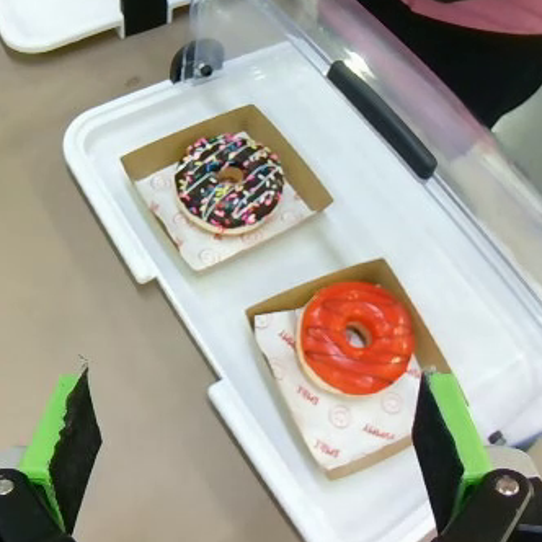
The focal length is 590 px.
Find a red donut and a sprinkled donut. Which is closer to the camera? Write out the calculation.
Red donut: pixel (363, 361), depth ≈ 42.4 cm
Sprinkled donut: pixel (229, 177), depth ≈ 49.9 cm
Compare the depths: 42.4 < 49.9
Closer to the camera: red donut
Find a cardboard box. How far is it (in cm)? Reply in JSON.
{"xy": [247, 119], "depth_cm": 55.0}
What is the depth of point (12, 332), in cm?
44.4
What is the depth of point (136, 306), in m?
0.469
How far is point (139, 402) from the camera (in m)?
0.430
